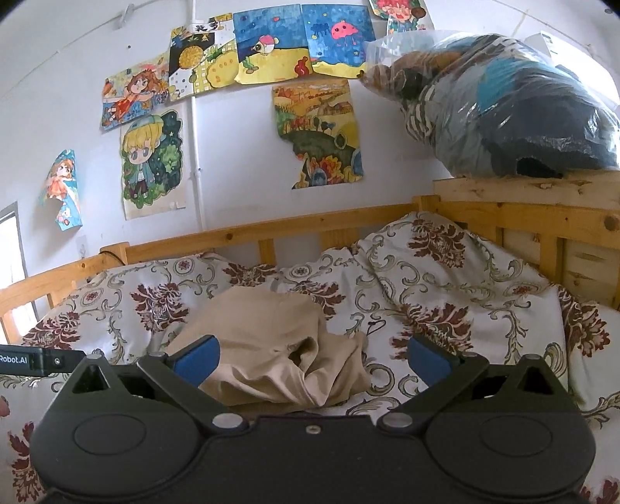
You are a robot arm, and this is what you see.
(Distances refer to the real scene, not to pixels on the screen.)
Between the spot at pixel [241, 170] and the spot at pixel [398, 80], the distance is 55.4 cm.
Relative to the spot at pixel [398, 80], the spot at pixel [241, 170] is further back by 25.1 cm.
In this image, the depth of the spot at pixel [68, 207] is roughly 70.6 cm.
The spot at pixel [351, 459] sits 4.4 cm from the camera.
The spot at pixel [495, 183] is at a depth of 56.3 cm.
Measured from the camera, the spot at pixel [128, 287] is 61.8 cm away.
